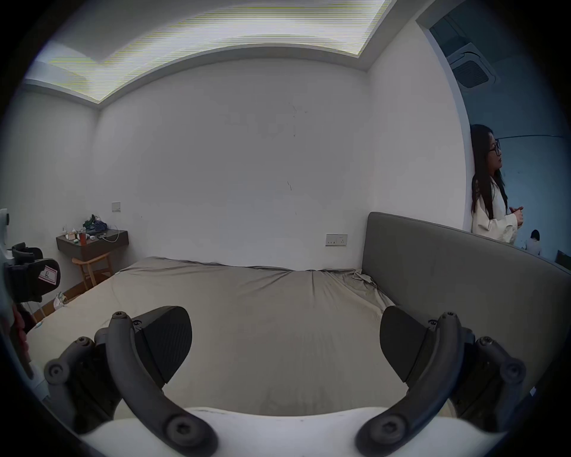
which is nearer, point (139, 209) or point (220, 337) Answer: Point (220, 337)
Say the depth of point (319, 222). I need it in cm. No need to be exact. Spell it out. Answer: One hundred twenty-seven centimetres
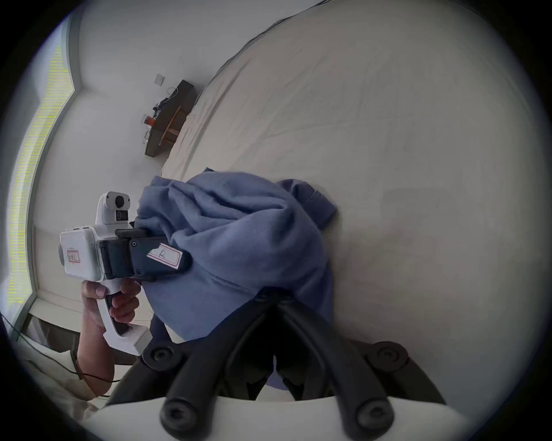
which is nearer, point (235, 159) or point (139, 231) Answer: Point (139, 231)
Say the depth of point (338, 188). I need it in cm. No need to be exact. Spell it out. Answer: Ten centimetres
